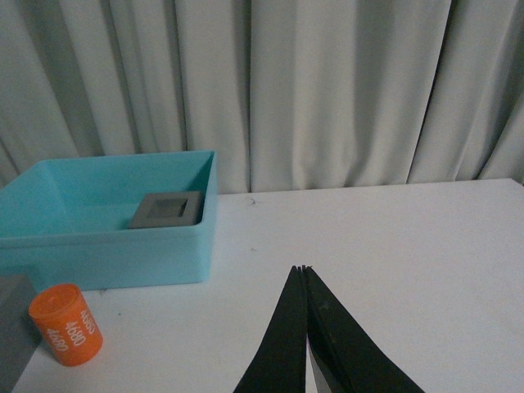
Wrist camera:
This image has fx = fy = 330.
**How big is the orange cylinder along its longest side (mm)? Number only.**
90

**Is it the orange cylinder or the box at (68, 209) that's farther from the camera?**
box

